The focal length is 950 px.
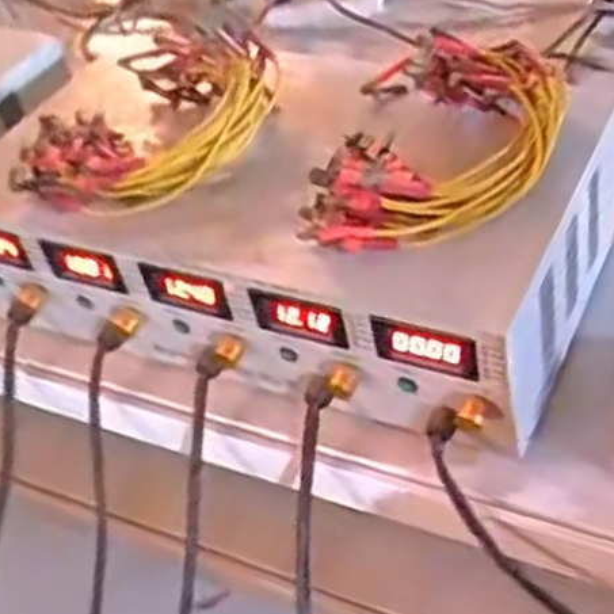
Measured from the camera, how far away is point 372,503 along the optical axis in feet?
2.376

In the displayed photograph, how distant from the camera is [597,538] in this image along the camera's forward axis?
2.094 ft

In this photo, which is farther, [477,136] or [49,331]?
[49,331]

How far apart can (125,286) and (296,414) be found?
16.8cm

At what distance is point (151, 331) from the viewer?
2.602 feet

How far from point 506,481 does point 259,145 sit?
327 millimetres

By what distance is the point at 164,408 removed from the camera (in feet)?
2.650

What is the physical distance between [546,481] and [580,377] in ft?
0.322

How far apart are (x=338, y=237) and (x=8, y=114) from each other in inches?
19.00

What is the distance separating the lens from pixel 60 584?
63.09 inches

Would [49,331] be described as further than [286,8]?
No

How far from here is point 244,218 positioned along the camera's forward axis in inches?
28.42

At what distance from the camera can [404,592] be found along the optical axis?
34.25 inches

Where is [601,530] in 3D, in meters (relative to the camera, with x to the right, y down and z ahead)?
(0.202, 0.153, 0.639)

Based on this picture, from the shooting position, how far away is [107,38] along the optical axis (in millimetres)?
1287

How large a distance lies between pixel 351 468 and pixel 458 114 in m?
0.293

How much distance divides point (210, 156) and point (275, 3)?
54.5cm

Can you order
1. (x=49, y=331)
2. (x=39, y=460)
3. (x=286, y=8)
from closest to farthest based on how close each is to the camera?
(x=49, y=331), (x=39, y=460), (x=286, y=8)

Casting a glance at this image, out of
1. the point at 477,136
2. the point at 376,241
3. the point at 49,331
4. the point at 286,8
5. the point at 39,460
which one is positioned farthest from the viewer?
the point at 286,8

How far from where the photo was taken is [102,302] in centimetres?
80.6

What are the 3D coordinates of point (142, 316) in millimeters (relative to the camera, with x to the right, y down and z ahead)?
(-130, 7, 786)

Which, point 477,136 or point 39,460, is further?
point 39,460

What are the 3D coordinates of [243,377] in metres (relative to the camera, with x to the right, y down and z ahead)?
(-0.050, 0.057, 0.788)
